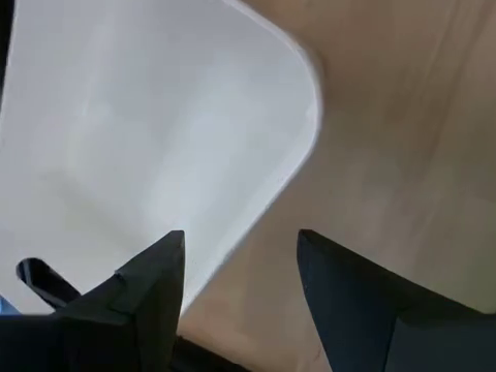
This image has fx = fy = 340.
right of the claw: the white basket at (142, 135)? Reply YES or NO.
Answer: NO
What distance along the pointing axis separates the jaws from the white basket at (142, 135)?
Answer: Approximately 11.0 centimeters
